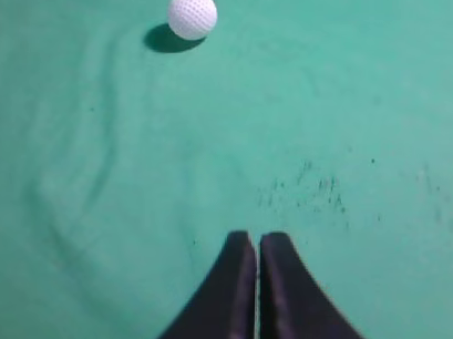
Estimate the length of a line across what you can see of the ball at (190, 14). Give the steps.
Real size ≈ 3.8 cm
Endpoints: (168, 14), (216, 14)
Size in the image = 216 − 168 = 48 px
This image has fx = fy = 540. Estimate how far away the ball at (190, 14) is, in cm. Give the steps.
Distance = focal length × real size ÷ size in the image = 540 × 3.8 ÷ 48 = 42.8 cm
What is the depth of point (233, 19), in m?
0.474
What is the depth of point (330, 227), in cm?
33.4
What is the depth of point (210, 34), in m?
0.462
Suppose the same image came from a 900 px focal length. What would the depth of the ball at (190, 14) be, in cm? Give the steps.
Distance = focal length × real size ÷ size in the image = 900 × 3.8 ÷ 48 = 71.2 cm
